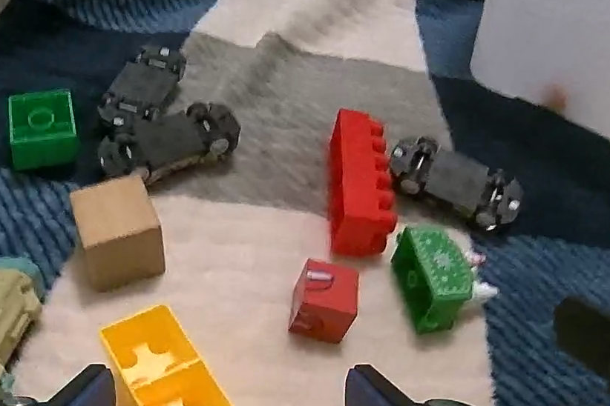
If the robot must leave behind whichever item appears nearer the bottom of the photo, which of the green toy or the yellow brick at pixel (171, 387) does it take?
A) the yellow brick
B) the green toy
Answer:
B
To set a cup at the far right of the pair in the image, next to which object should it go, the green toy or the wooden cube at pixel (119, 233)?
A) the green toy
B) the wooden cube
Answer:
A
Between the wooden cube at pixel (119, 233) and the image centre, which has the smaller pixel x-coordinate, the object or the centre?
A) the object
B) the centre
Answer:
A
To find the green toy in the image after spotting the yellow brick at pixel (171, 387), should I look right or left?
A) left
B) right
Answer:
B
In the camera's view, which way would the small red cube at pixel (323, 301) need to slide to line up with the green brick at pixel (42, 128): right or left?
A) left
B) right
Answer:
A
